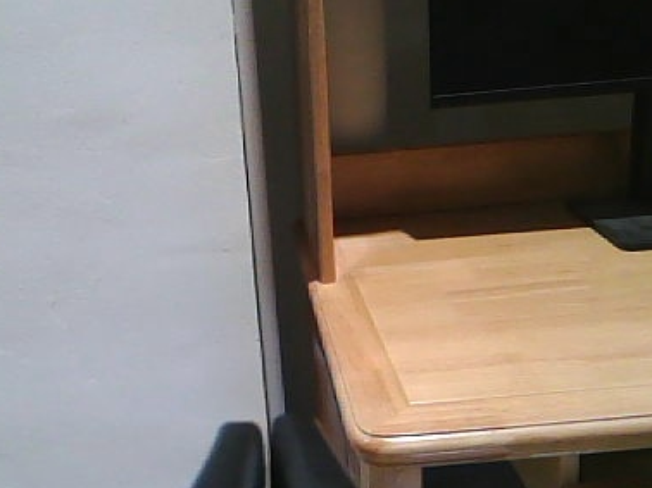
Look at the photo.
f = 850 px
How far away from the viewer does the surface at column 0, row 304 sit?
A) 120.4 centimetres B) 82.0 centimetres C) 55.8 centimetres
B) 82.0 centimetres

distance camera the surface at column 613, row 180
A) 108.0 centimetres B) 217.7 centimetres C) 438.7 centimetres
A) 108.0 centimetres

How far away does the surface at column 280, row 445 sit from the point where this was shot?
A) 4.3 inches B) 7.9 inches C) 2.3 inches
A) 4.3 inches

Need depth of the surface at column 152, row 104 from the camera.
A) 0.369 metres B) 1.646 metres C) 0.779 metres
C) 0.779 metres

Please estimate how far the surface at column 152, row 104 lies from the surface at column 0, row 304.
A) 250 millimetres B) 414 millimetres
A) 250 millimetres

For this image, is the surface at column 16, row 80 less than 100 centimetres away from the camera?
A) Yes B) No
A) Yes

